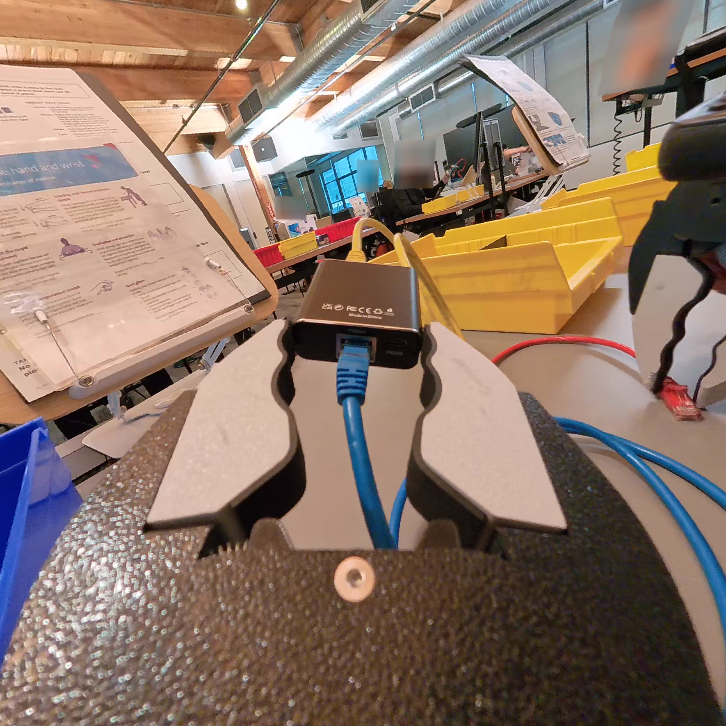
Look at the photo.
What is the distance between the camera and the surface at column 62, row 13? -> 2906 mm from the camera.
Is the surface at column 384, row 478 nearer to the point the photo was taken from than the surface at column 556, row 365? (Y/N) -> Y
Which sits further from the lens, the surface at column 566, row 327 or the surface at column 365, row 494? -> The surface at column 566, row 327 is the farther one.
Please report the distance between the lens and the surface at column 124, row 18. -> Looks like 3205 mm.
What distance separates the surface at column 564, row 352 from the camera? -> The camera is 321 mm from the surface at column 564, row 352.
